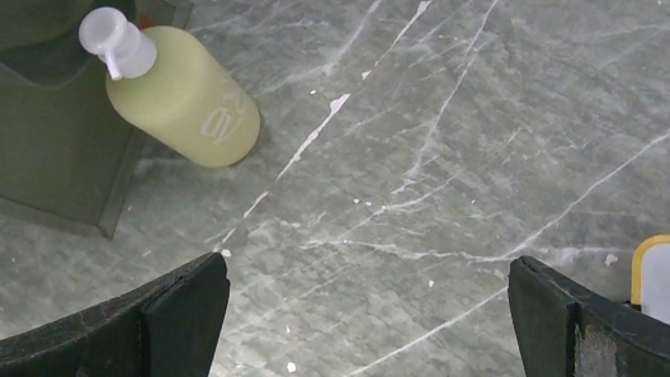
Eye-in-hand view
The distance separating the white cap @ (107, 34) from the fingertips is 248 mm.
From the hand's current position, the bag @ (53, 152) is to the left.
